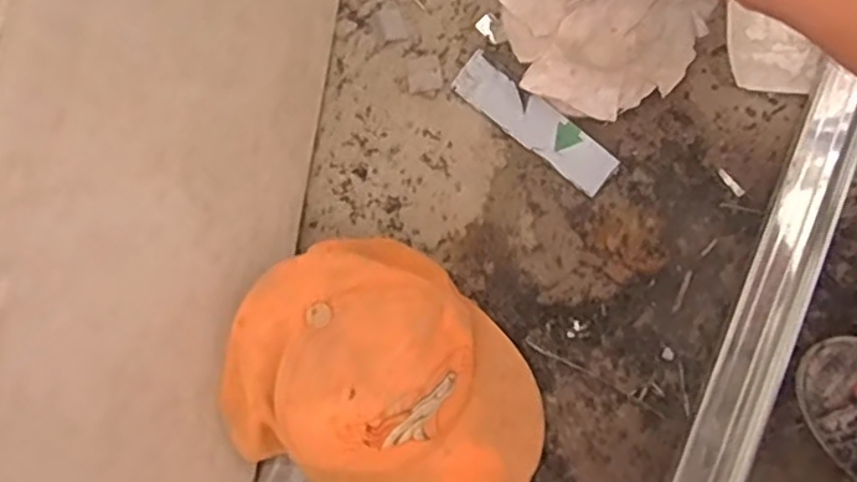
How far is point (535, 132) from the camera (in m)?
0.621
